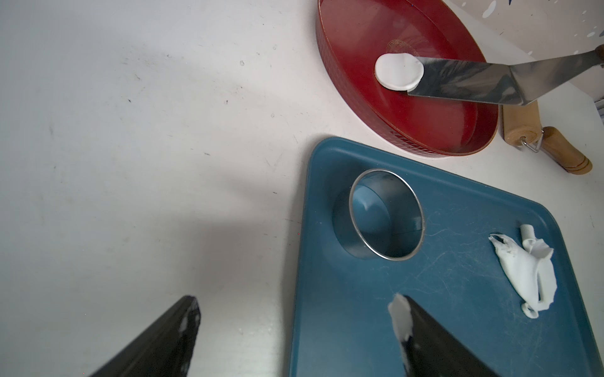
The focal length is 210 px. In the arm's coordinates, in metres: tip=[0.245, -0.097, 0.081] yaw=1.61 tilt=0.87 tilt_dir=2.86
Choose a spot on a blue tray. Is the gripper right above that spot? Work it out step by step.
Blue tray: at (359, 310)
Where the gripper would land: (263, 287)
Offset right in the image ≈ 0.079 m
Offset up in the image ≈ -0.019 m
Image right, in the arm's axes = (cos(yaw), sin(yaw)) = (cos(1.61), sin(1.61)) = (-0.039, 0.999)
Image up, in the arm's axes = (-sin(yaw), cos(yaw)) = (-0.999, -0.039)
Move = offset right · image right + offset up · image up = 0.079 · (-0.039, 0.999) + (-0.019) · (-0.999, -0.039) = (0.016, 0.080) m
New position = tip + move = (0.245, -0.097) + (0.016, 0.080) = (0.261, -0.017) m
Distance to move = √(0.016² + 0.080²) = 0.082 m
Lined up (within 0.02 m)? 0.082 ≥ 0.02, so no
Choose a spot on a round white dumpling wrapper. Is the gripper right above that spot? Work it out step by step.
Round white dumpling wrapper: at (399, 72)
Where the gripper would land: (263, 287)
Offset right in the image ≈ 0.168 m
Offset up in the image ≈ 0.243 m
Image right, in the arm's axes = (cos(yaw), sin(yaw)) = (cos(1.61), sin(1.61)) = (-0.039, 0.999)
Image up, in the arm's axes = (-sin(yaw), cos(yaw)) = (-0.999, -0.039)
Move = offset right · image right + offset up · image up = 0.168 · (-0.039, 0.999) + 0.243 · (-0.999, -0.039) = (-0.249, 0.158) m
New position = tip + move = (0.245, -0.097) + (-0.249, 0.158) = (-0.004, 0.061) m
Distance to move = √((-0.249)² + 0.158²) = 0.295 m
Lined up (within 0.02 m)? 0.295 ≥ 0.02, so no
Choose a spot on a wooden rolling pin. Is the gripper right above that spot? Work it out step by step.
Wooden rolling pin: at (522, 127)
Where the gripper would land: (263, 287)
Offset right in the image ≈ 0.372 m
Offset up in the image ≈ 0.195 m
Image right, in the arm's axes = (cos(yaw), sin(yaw)) = (cos(1.61), sin(1.61)) = (-0.039, 0.999)
Image up, in the arm's axes = (-sin(yaw), cos(yaw)) = (-0.999, -0.039)
Move = offset right · image right + offset up · image up = 0.372 · (-0.039, 0.999) + 0.195 · (-0.999, -0.039) = (-0.209, 0.364) m
New position = tip + move = (0.245, -0.097) + (-0.209, 0.364) = (0.036, 0.267) m
Distance to move = √((-0.209)² + 0.364²) = 0.420 m
Lined up (within 0.02 m)? 0.420 ≥ 0.02, so no
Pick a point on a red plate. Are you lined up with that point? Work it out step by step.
Red plate: at (441, 131)
Where the gripper would land: (263, 287)
Offset right in the image ≈ 0.230 m
Offset up in the image ≈ 0.173 m
Image right, in the arm's axes = (cos(yaw), sin(yaw)) = (cos(1.61), sin(1.61)) = (-0.039, 0.999)
Image up, in the arm's axes = (-sin(yaw), cos(yaw)) = (-0.999, -0.039)
Move = offset right · image right + offset up · image up = 0.230 · (-0.039, 0.999) + 0.173 · (-0.999, -0.039) = (-0.182, 0.223) m
New position = tip + move = (0.245, -0.097) + (-0.182, 0.223) = (0.063, 0.126) m
Distance to move = √((-0.182)² + 0.223²) = 0.288 m
Lined up (within 0.02 m)? 0.288 ≥ 0.02, so no
